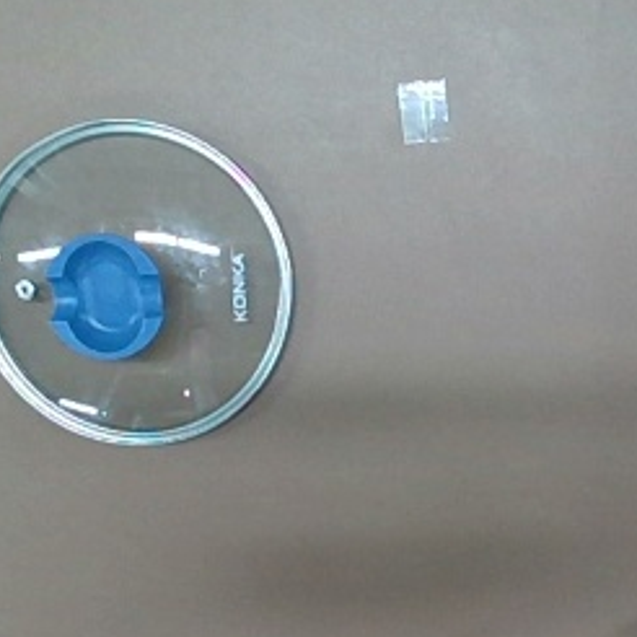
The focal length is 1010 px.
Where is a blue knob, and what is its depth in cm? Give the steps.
Location: (104, 280)
Endpoints: (99, 233), (113, 359)
Span in the image = sqrt((113 - 99)^2 + (359 - 233)^2) = 127 px
Physical span ≈ 6.1 cm
Distance = focal length * physical span / span in the image = 1010 * 6.1 / 127 = 48.5 cm
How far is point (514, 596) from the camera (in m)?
0.578
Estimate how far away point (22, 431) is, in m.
0.556
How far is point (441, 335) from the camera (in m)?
0.543
